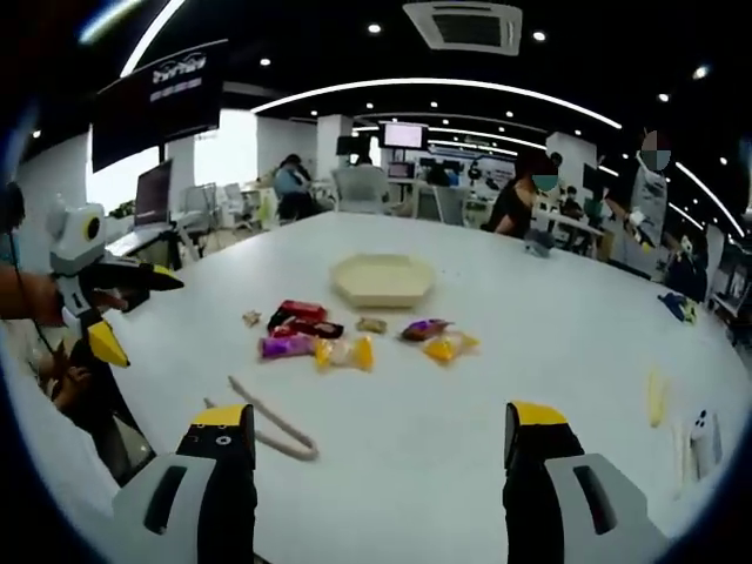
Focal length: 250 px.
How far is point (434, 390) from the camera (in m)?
0.27
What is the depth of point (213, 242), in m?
3.30
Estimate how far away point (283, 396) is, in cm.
24.9
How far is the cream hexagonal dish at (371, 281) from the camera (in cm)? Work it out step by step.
Real span ≈ 20.2 cm
Opposite edges: (331, 280), (434, 280)
Span in pixels = 434 − 331 = 103 px
Depth = focal length × real span ÷ span in pixels = 250 × 20.2 ÷ 103 = 49.0 cm
